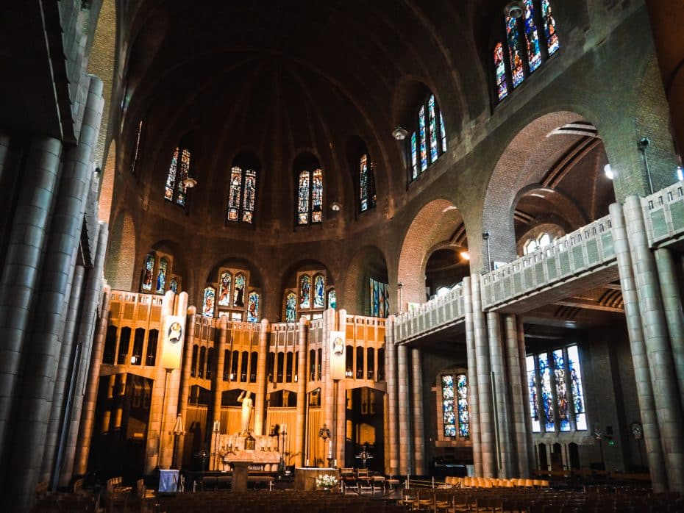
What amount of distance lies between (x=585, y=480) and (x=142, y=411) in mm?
22829

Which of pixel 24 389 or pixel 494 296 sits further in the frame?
pixel 494 296

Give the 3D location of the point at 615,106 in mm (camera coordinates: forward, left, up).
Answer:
(17781, -9061, 4963)

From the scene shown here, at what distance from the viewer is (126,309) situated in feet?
89.6

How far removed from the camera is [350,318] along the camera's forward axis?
3064 centimetres

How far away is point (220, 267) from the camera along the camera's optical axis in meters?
37.4

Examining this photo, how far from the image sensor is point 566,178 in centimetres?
2852

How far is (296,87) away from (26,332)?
30490 millimetres

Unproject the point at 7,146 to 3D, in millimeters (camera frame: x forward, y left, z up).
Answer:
(9617, 5996, 1972)

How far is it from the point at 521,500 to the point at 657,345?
277 inches

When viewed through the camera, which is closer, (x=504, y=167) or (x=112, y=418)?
(x=504, y=167)

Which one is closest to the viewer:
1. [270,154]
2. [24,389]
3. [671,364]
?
[24,389]

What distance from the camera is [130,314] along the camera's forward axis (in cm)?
2739

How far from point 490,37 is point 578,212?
35.3 ft

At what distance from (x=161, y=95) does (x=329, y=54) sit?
34.8ft

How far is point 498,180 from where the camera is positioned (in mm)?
23906

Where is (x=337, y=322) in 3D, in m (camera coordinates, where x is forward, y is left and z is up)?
(30.06, 0.23, -3.69)

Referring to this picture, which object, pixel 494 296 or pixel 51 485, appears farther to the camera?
pixel 494 296

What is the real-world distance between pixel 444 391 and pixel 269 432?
12348 mm

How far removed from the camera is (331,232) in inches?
1446

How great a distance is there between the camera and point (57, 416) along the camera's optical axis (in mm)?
15094

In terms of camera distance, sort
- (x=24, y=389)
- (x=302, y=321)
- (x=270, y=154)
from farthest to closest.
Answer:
1. (x=270, y=154)
2. (x=302, y=321)
3. (x=24, y=389)

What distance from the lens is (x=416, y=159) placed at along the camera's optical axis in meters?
31.5
